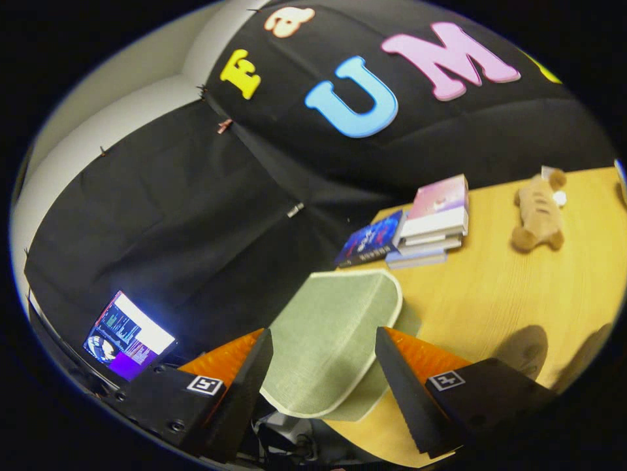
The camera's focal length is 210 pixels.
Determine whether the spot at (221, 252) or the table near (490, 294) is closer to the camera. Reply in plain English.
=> For the spot at (221, 252) versus the table near (490, 294), closer to the camera is the table near (490, 294).
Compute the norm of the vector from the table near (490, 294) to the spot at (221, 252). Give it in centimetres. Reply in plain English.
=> The actual distance between the table near (490, 294) and the spot at (221, 252) is close to 108.8 centimetres.
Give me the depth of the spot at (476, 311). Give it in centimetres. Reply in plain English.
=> The spot at (476, 311) is at a depth of 26.5 centimetres.
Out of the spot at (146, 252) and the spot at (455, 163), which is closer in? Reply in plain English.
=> Between the spot at (146, 252) and the spot at (455, 163), the lens is nearest to the spot at (455, 163).
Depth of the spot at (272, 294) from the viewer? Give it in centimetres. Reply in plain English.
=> The distance from the camera to the spot at (272, 294) comes out to 104.8 centimetres.
